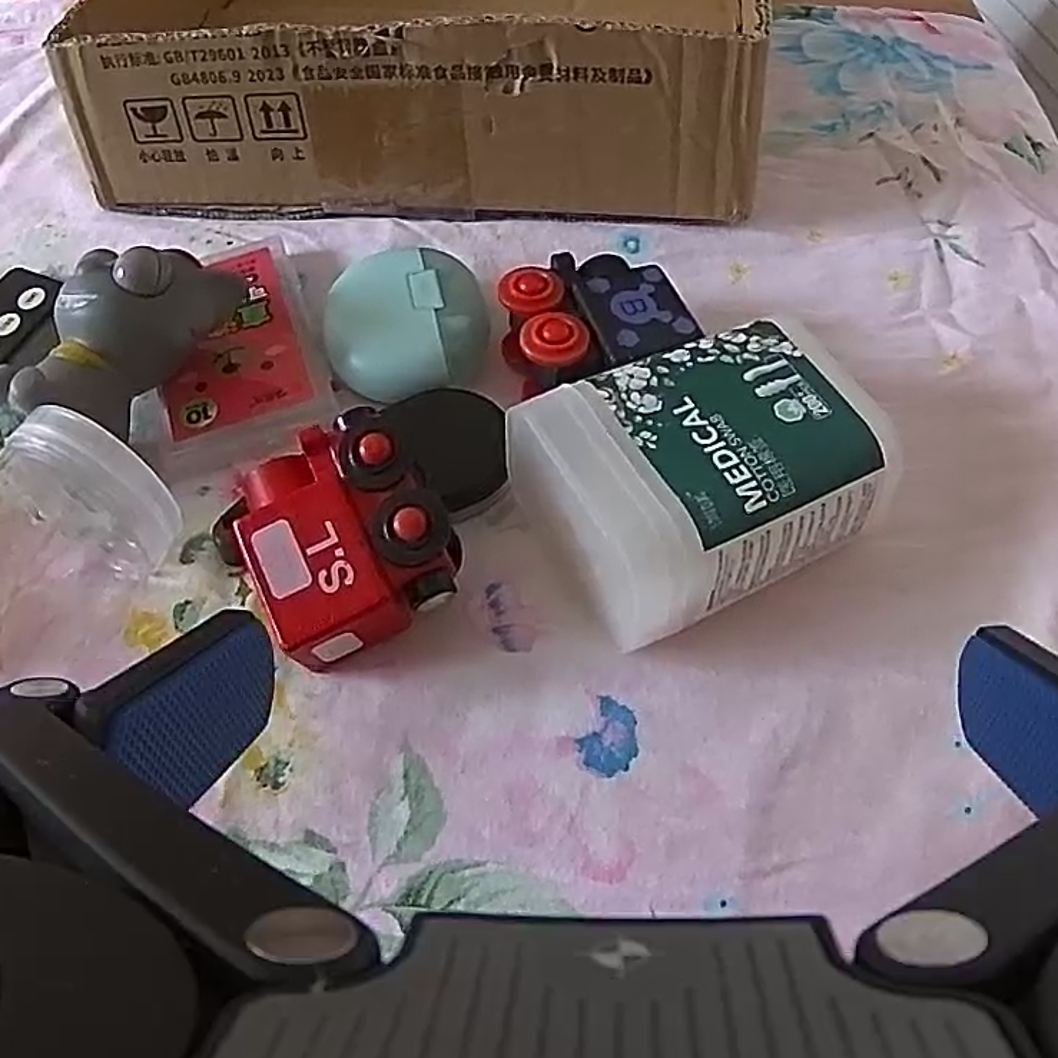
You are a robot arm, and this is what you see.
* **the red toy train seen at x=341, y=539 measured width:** 4.8 cm
